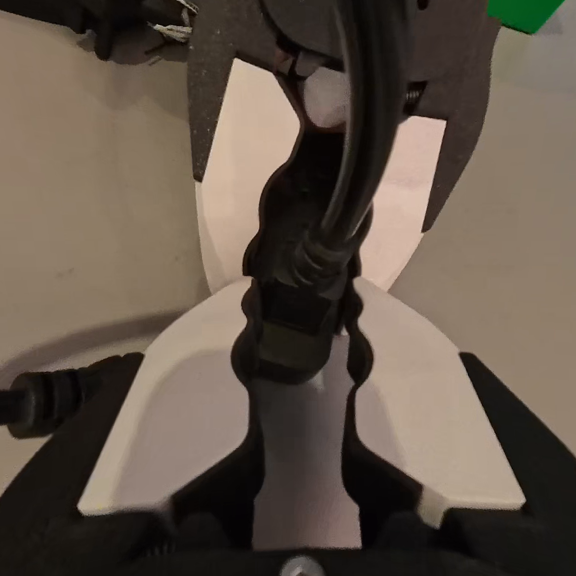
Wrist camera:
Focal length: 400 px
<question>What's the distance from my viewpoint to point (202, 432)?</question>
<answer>About 2.9 inches.</answer>
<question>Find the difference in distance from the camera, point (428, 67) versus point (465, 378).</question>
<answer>About 1.8 inches.</answer>
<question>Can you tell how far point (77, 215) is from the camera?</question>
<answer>About 7.1 inches.</answer>
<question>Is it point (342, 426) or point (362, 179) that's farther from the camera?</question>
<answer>Point (342, 426).</answer>
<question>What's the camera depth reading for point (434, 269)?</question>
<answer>About 8.2 inches.</answer>
